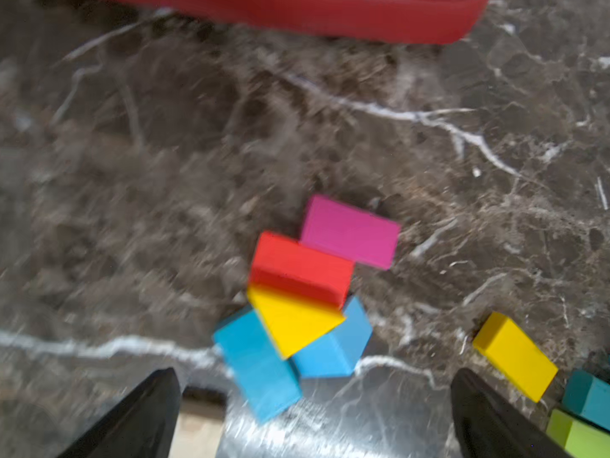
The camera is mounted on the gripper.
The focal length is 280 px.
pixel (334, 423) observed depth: 19.2 cm
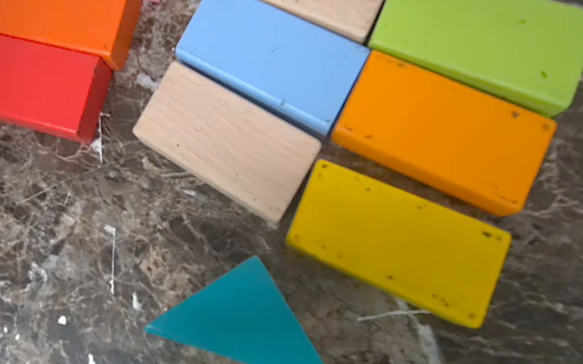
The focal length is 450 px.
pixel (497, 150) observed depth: 15.8 cm
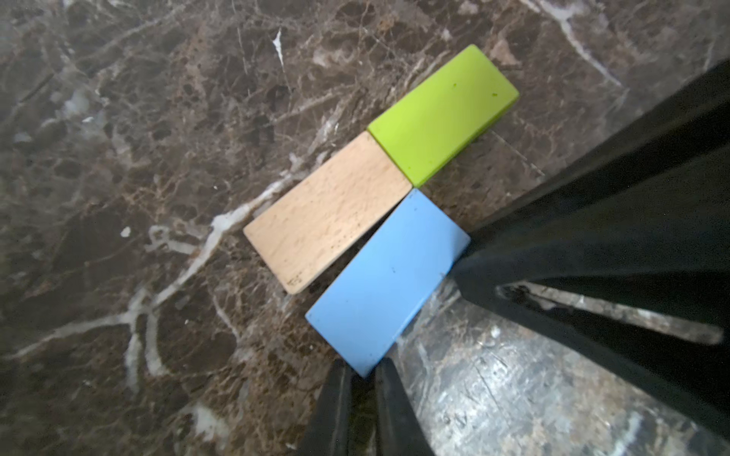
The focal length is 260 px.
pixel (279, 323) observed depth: 10.1 cm
